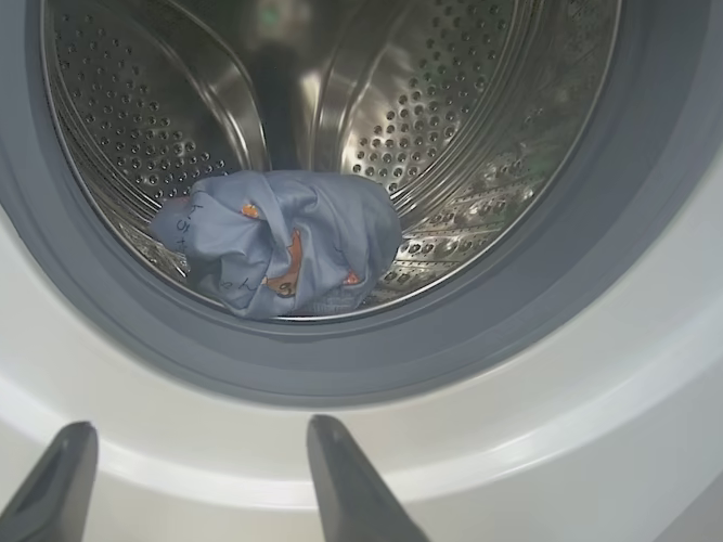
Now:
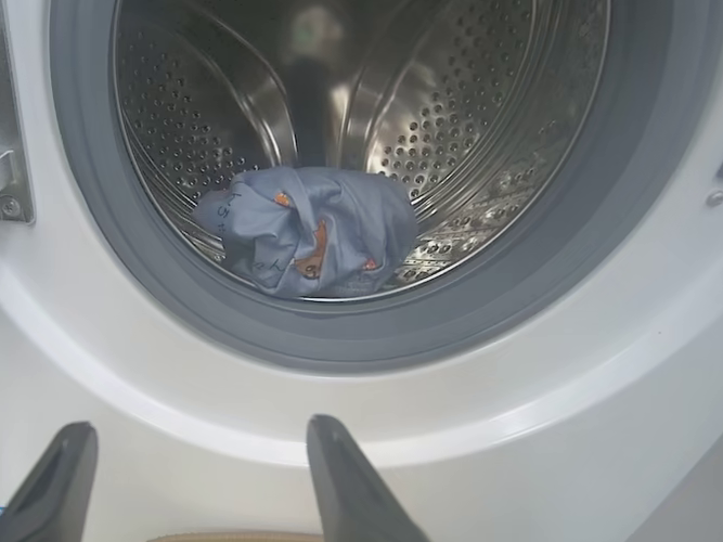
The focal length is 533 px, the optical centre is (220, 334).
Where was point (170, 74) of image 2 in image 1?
[123, 62]
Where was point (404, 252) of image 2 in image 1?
[388, 260]
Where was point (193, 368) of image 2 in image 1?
[155, 407]
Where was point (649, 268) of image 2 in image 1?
[669, 284]
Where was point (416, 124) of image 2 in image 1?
[393, 113]
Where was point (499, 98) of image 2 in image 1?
[481, 83]
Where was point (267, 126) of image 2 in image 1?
[232, 118]
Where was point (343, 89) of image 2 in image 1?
[313, 76]
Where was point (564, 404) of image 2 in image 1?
[570, 433]
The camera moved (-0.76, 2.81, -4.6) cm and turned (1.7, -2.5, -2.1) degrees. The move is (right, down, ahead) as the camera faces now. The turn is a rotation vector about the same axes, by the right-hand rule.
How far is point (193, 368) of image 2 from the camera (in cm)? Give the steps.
Match in image 1: (155, 407)
Lens distortion: small
With the camera's turn undone = (155, 407) rotated by (-1.7, 2.5, 2.1) degrees = (175, 421)
Shift in y = 421 - 368 = 53 px
Pixels from centre = 421 - 334 = 87 px
Depth = (focal length × move down - pixels from centre × move ahead) / shift = (533 × 2.81 - 87 × (-4.6)) / 53 = (1497.73 - (-400.2)) / 53 = 1897.93 / 53 = 35.8 cm
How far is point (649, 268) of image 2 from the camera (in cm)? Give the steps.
Match in image 1: (669, 284)
Lens distortion: too large to triangulate
Estimated depth ≈ 29.6 cm
